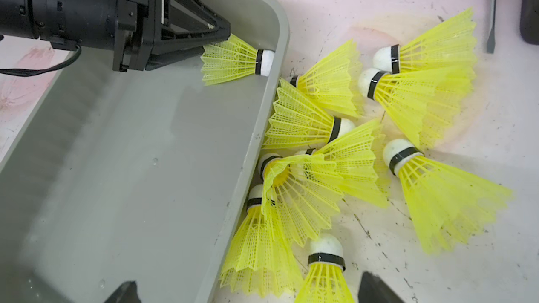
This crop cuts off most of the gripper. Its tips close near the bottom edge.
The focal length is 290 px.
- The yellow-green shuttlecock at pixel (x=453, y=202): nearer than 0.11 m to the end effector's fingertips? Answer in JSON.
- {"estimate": false}
